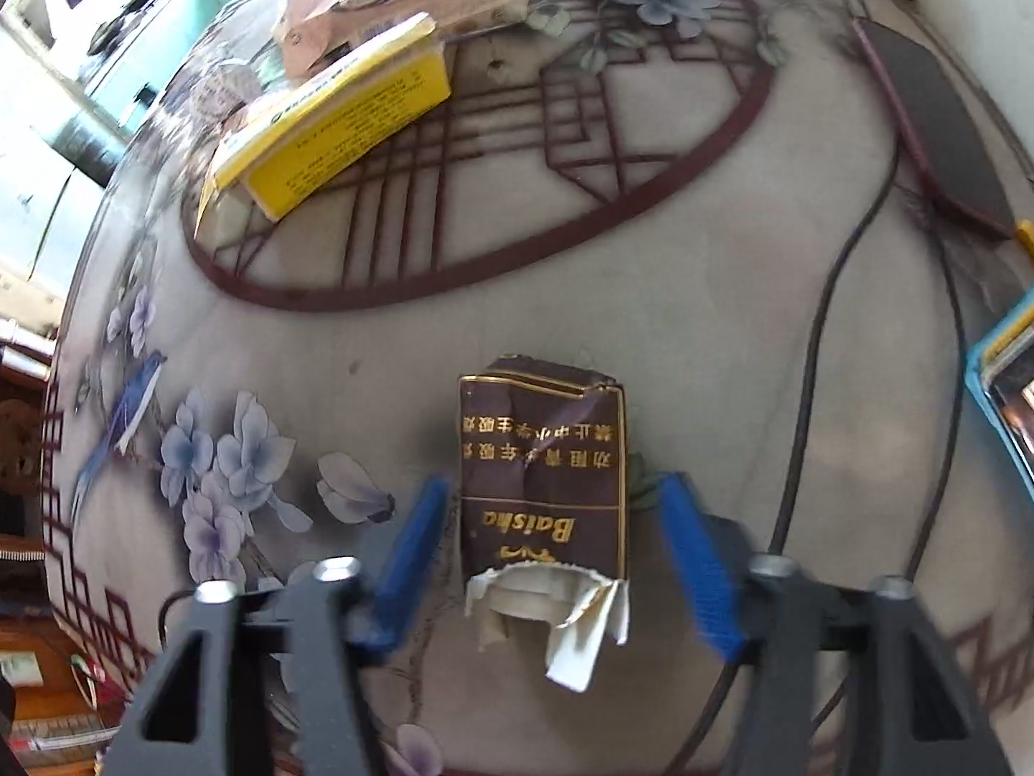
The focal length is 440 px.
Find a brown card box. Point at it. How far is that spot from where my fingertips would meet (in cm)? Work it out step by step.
Where the fingertips would meet: pixel (559, 490), depth ≈ 12.9 cm
Brown card box: pixel (540, 428), depth ≈ 11.3 cm
Forward = object depth - fingertip depth = 11.3 - 12.9 = -1.6 cm
Right of the fingertips ≈ -0.5 cm
Down from the fingertips ≈ -2.1 cm
Total distance = √(forward² + right² + down²) = √((-1.6)² + (-0.5)² + (-2.1)²) = 2.7 cm
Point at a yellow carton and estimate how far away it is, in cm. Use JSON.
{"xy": [301, 136], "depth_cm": 15.5}
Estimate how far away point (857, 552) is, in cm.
11.9
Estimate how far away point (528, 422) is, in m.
0.113
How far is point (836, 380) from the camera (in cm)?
13.6
